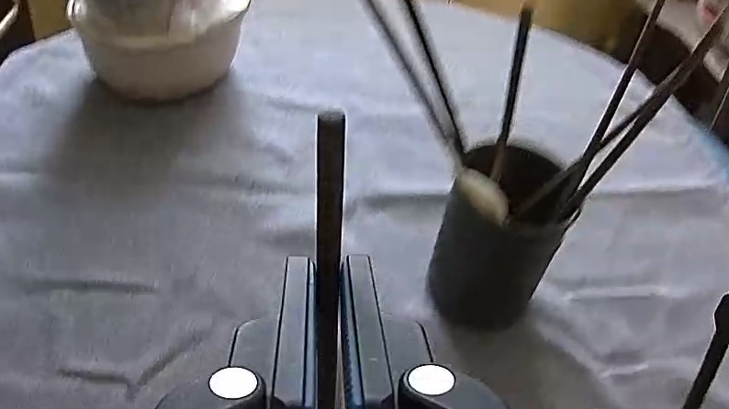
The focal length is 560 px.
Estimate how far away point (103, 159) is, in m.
0.456
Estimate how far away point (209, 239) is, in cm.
39.5
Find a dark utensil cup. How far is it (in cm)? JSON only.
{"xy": [484, 274], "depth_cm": 31.6}
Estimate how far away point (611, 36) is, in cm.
138.8
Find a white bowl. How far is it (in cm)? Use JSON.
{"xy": [137, 67], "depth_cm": 48.3}
